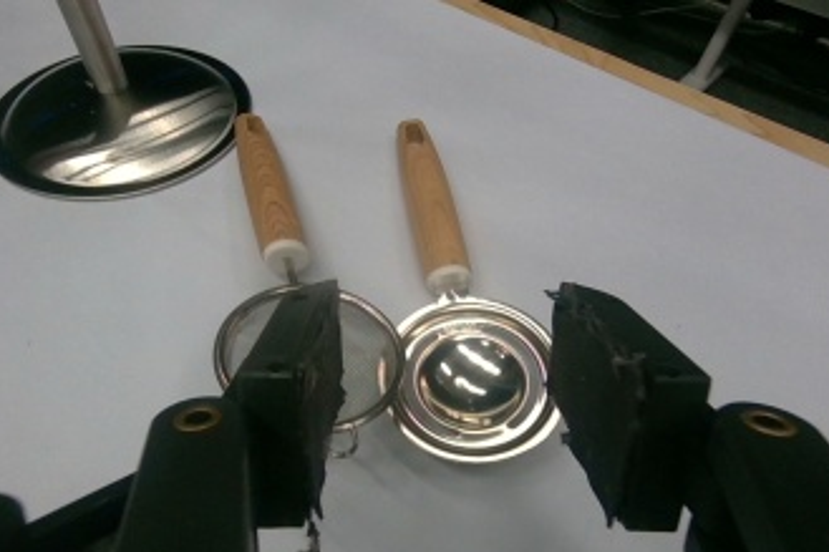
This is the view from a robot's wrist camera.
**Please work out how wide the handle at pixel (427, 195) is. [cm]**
2.2 cm

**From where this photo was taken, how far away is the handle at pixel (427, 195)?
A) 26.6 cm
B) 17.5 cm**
A)

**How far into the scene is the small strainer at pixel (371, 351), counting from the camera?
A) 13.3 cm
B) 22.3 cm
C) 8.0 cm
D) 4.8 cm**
B)

